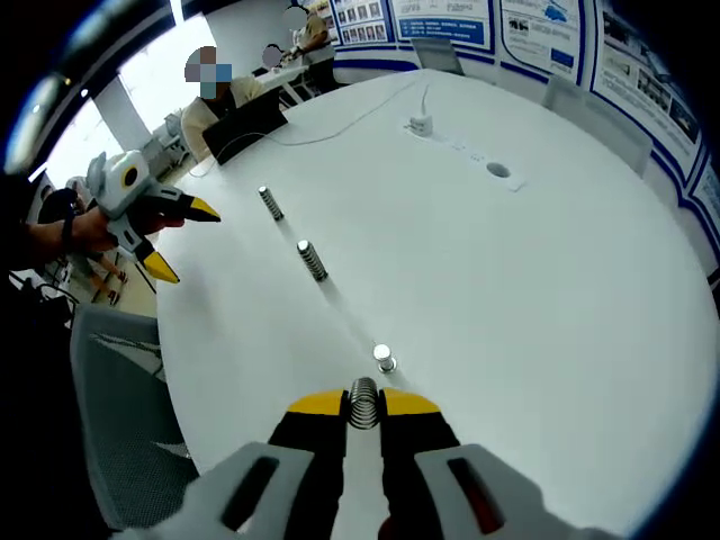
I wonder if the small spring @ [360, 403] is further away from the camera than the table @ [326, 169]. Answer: no
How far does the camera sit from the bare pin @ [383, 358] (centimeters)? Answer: I'd estimate 15.4 centimeters.
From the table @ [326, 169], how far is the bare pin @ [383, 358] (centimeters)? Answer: About 33.0 centimeters, straight-line.
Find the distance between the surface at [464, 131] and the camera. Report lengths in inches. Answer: Approximately 15.0 inches.
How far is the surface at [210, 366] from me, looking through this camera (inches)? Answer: The depth is 8.9 inches.
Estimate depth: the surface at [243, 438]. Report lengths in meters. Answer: That's 0.181 meters.
